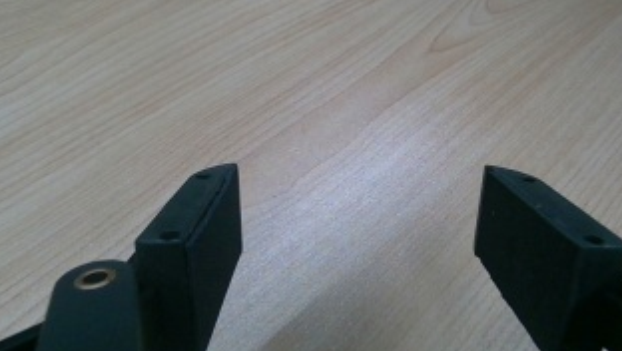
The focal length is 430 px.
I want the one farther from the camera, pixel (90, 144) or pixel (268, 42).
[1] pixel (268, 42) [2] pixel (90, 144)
[1] pixel (268, 42)
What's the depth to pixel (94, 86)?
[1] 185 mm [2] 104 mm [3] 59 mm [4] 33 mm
[1] 185 mm
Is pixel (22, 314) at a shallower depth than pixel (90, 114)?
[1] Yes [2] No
[1] Yes
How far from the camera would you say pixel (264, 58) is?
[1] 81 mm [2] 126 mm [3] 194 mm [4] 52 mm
[3] 194 mm
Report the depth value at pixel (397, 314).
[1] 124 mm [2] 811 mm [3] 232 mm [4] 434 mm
[1] 124 mm
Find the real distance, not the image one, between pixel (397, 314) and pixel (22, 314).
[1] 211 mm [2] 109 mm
[2] 109 mm
